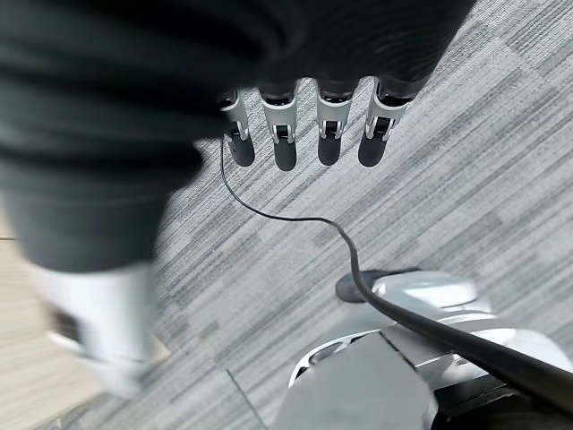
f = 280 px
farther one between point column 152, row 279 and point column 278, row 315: point column 278, row 315
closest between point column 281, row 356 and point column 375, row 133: point column 375, row 133
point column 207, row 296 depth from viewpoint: 71.4 cm
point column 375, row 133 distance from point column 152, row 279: 13.4 cm
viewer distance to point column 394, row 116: 13.7 cm
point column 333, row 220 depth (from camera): 61.8 cm
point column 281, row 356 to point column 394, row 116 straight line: 62.3 cm
